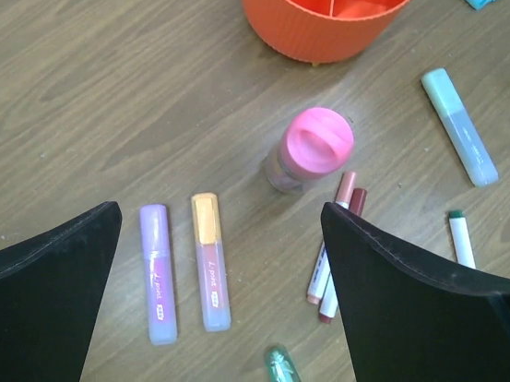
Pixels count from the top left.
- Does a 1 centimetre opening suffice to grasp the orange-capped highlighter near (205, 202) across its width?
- No.
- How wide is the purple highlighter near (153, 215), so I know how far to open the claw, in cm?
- The purple highlighter near (153, 215): about 2.1 centimetres.
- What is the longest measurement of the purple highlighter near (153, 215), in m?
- Roughly 0.119 metres.
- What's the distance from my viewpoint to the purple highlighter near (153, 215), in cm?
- I'd estimate 31.6 centimetres.
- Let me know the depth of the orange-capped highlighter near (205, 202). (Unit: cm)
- I'd estimate 32.0 centimetres.
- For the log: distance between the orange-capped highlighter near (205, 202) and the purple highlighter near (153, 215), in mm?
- ~46 millimetres
